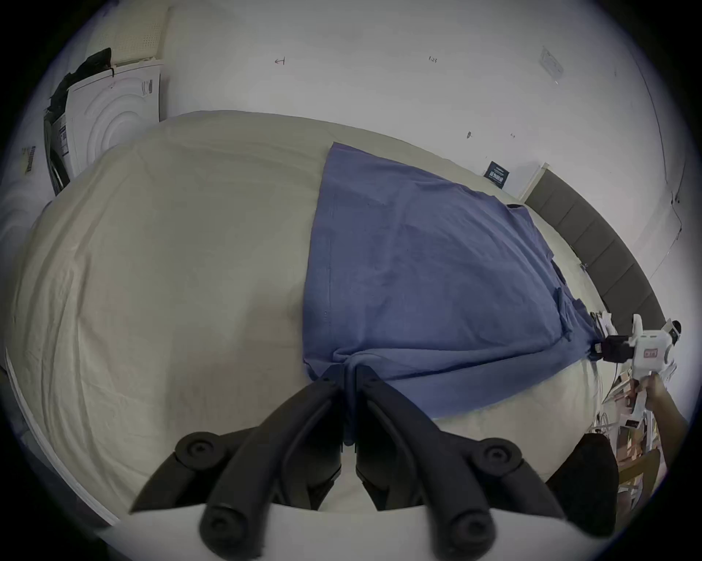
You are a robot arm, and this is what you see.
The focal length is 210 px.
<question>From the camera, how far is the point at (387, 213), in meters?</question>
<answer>0.255 meters, roughly.</answer>
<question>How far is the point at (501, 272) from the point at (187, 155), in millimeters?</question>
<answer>Somewhere around 570 millimeters.</answer>
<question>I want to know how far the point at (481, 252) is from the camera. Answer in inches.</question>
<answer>Approximately 10.6 inches.</answer>
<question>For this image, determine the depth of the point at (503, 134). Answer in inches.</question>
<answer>Somewhere near 29.4 inches.</answer>
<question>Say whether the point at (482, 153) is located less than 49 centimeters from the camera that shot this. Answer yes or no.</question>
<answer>No</answer>
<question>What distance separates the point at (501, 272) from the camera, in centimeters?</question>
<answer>Roughly 25.7 centimeters.</answer>
